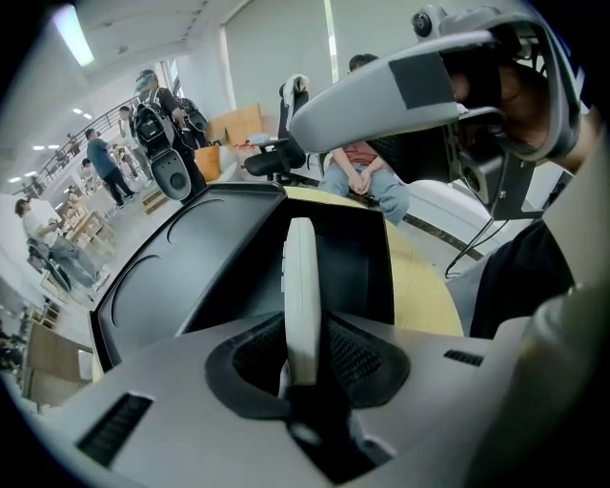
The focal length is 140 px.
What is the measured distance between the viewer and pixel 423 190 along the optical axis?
978 millimetres

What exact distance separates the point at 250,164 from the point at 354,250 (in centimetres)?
147.7

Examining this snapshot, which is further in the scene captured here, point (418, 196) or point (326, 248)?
point (418, 196)

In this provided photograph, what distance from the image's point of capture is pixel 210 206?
16.9 cm

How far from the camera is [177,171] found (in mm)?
1002

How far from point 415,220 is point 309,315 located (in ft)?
4.873

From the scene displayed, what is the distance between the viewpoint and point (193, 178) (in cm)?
119.4

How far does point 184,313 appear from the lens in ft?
0.281

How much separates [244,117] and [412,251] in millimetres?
2638

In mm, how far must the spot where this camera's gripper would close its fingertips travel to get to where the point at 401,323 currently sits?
117

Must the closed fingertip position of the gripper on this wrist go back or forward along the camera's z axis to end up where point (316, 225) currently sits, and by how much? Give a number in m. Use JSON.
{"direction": "forward", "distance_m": 0.075}

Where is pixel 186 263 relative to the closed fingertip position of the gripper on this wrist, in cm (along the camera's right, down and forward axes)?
(-11.7, -3.5, 0.3)

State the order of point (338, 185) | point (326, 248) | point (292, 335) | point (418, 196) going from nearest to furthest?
1. point (292, 335)
2. point (326, 248)
3. point (338, 185)
4. point (418, 196)

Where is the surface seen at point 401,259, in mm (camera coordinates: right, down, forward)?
(145, 24, 187)

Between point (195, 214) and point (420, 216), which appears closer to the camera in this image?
point (195, 214)

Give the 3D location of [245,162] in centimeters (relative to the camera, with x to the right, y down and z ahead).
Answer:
(-61.3, -86.4, 136.6)

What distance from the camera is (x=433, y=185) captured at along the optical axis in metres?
0.910

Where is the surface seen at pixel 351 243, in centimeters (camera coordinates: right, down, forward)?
(6.4, 0.0, 18.7)

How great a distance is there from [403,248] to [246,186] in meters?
0.245

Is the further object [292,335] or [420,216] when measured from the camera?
[420,216]

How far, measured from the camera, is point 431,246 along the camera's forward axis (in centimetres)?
100.3

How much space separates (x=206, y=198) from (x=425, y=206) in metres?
1.491

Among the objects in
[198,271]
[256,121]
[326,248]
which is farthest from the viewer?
[256,121]

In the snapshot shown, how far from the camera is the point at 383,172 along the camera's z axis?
2.590ft

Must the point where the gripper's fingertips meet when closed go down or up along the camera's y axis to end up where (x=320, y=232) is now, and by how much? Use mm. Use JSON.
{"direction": "up", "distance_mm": 69}

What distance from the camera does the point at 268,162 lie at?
122.6 centimetres

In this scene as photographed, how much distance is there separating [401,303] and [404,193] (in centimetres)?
79.0
